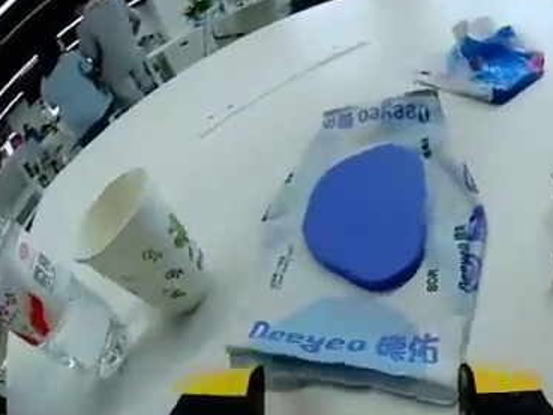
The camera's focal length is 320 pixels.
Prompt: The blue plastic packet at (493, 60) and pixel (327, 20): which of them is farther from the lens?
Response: Pixel (327, 20) is further away.

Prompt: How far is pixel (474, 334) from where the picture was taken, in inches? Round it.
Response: 5 inches, roughly.

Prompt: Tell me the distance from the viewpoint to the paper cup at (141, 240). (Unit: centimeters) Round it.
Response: The paper cup at (141, 240) sits about 16 centimeters away.

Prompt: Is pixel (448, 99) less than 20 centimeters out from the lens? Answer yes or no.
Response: no

